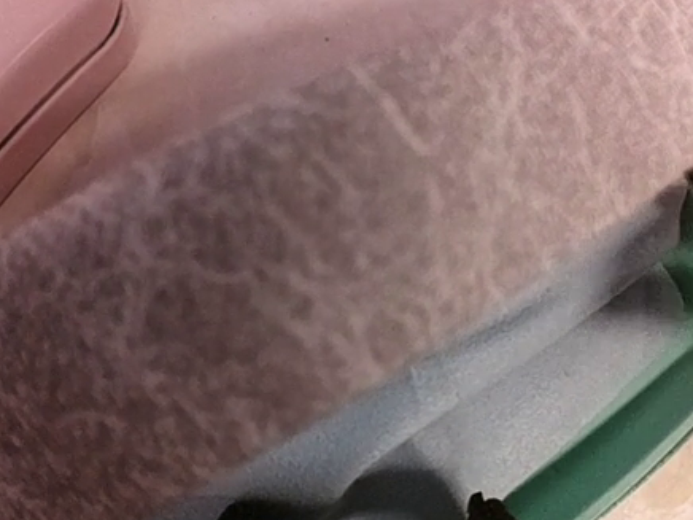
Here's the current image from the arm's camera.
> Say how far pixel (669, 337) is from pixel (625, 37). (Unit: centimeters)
10.8cm
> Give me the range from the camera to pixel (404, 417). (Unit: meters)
0.105m
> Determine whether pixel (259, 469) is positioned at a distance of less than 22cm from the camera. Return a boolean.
true
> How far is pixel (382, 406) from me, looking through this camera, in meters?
0.104m
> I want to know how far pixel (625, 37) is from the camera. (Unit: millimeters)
34mm
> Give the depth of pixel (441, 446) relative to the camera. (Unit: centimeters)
10.7cm
